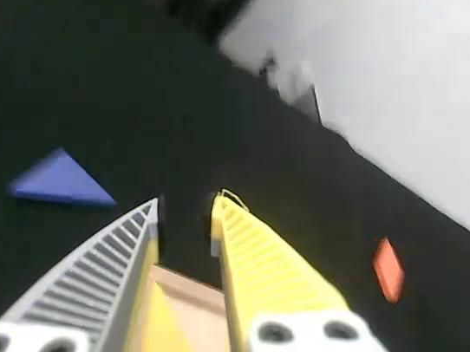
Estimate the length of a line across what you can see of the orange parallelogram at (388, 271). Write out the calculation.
Real size ~ 6.2 cm
Edge pixels: (379, 242), (398, 300)
Apparent size = sqrt((398 - 379)**2 + (300 - 242)**2) = 61 px
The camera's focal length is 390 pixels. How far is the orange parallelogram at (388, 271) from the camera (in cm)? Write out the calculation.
Distance from the camera = focal length * real size / apparent size = 390 * 6.2 / 61 = 39.6 cm
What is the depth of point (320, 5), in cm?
112.7
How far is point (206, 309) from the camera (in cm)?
26.8
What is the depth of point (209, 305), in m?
0.270
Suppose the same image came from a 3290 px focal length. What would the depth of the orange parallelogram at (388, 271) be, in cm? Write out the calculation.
Distance from the camera = focal length * real size / apparent size = 3290 * 6.2 / 61 = 334.4 cm
